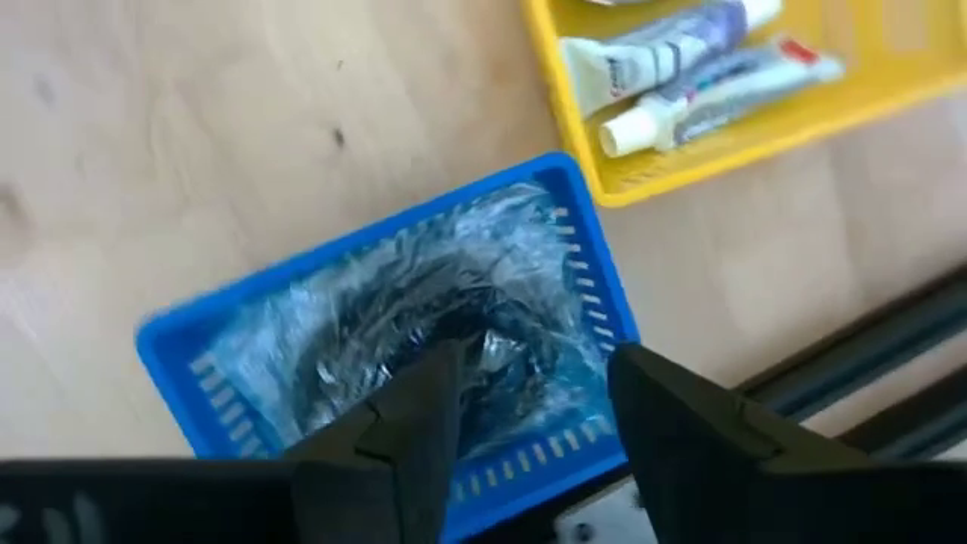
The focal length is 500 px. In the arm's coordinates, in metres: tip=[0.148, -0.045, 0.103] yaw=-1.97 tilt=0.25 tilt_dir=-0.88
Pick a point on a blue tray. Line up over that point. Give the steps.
Blue tray: at (511, 478)
Spot straight below the gripper: (492, 304)
Gap right in the image ≈ 0.007 m
Gap up in the image ≈ -0.065 m
Image right, in the arm's axes = (cos(yaw), sin(yaw)) = (cos(-1.97), sin(-1.97)) = (-0.389, -0.921)
Image up, in the arm's axes = (-sin(yaw), cos(yaw)) = (0.921, -0.389)
Move = gap right × image right + gap up × image up = 0.007 × (-0.389, -0.921) + (-0.065) × (0.921, -0.389) = (-0.063, 0.019) m
New position = tip + move = (0.148, -0.045) + (-0.063, 0.019) = (0.085, -0.026) m
Length of the move = √((-0.063)² + 0.019²) = 0.066 m
Lined up to begin with (within 0.02 m)? 0.066 ≥ 0.02, so no
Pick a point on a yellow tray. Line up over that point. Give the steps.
Yellow tray: at (898, 40)
Spot straight below the gripper: (492, 304)
Gap right in the image ≈ 0.175 m
Gap up in the image ≈ 0.105 m
Image right, in the arm's axes = (cos(yaw), sin(yaw)) = (cos(-1.97), sin(-1.97)) = (-0.389, -0.921)
Image up, in the arm's axes = (-sin(yaw), cos(yaw)) = (0.921, -0.389)
Move = gap right × image right + gap up × image up = 0.175 × (-0.389, -0.921) + 0.105 × (0.921, -0.389) = (0.029, -0.202) m
New position = tip + move = (0.148, -0.045) + (0.029, -0.202) = (0.177, -0.247) m
Length of the move = √(0.029² + (-0.202)²) = 0.204 m
Lined up to begin with (within 0.02 m)? 0.204 ≥ 0.02, so no
